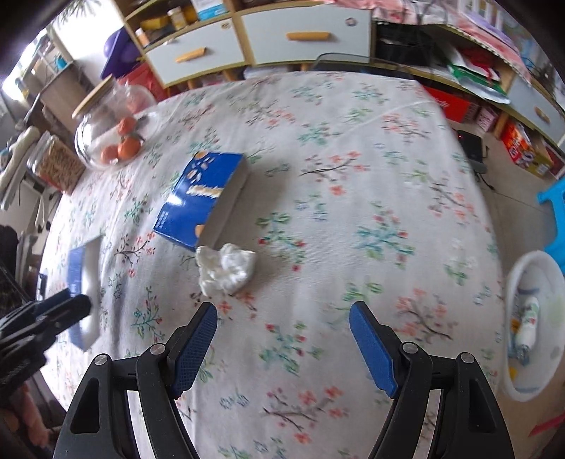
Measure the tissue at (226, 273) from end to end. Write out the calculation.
Actual span ~ 3.7 cm
Edges: (224, 244), (229, 294)
Span in the image = sqrt((229 - 224)**2 + (294 - 244)**2) = 50 px
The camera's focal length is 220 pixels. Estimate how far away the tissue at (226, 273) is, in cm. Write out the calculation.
Depth = focal length * actual span / span in the image = 220 * 3.7 / 50 = 16.3 cm
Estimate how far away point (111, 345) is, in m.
0.16
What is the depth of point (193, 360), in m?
0.08
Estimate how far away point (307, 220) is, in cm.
17.1
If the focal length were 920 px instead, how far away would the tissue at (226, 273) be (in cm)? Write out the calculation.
Depth = focal length * actual span / span in the image = 920 * 3.7 / 50 = 68.1 cm
